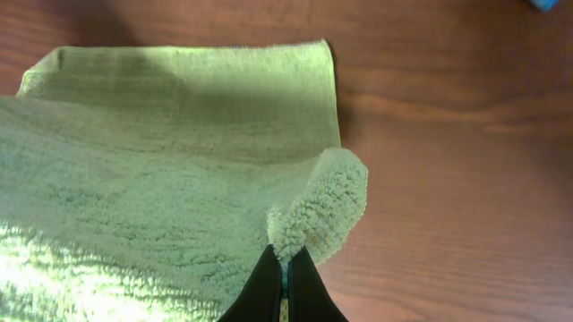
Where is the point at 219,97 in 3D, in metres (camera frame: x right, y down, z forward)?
(-0.061, -0.059, 0.277)

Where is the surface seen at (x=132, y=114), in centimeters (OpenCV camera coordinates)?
(-14.9, -4.5, 28.3)

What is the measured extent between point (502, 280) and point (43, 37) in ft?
1.629

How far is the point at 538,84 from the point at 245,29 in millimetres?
267

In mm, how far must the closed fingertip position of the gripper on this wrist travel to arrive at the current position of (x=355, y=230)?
187

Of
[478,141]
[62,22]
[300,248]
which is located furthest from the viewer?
[62,22]

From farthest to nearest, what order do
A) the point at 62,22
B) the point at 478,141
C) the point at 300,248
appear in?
the point at 62,22
the point at 478,141
the point at 300,248

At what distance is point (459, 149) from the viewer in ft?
0.847

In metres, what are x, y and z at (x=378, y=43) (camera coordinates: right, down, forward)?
(0.086, -0.106, 0.264)

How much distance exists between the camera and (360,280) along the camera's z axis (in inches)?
10.49

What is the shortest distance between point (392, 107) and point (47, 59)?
0.341 meters

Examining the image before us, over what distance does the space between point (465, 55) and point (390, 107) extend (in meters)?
0.080

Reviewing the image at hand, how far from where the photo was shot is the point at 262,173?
0.825 feet

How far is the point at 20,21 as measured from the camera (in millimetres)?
293

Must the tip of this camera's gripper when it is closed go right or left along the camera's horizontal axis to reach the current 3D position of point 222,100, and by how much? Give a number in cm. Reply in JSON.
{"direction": "left", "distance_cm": 5.8}

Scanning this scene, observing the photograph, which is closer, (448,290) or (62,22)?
(448,290)

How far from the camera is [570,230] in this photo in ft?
0.821

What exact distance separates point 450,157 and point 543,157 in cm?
7.8

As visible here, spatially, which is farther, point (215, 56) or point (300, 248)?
point (215, 56)

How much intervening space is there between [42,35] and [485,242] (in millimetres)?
471

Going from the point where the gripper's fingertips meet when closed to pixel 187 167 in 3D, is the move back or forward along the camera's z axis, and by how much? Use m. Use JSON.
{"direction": "forward", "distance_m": 0.154}

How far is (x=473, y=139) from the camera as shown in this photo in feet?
0.843

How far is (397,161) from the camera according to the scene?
26.3 cm

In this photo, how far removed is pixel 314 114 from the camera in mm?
268

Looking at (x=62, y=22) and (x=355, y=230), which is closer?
(x=355, y=230)

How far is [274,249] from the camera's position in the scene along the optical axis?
0.280ft

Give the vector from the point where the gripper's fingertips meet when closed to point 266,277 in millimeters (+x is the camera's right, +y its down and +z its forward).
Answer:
(-4, -7, -26)
